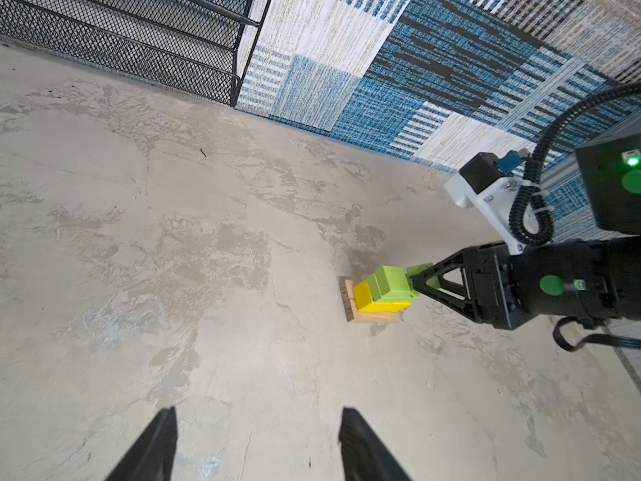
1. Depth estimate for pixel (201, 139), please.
About 42.9cm
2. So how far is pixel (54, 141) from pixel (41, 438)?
About 30.0cm
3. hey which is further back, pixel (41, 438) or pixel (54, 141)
Pixel (54, 141)
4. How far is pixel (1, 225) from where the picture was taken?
About 24.5cm
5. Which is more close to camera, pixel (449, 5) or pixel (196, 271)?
Pixel (196, 271)
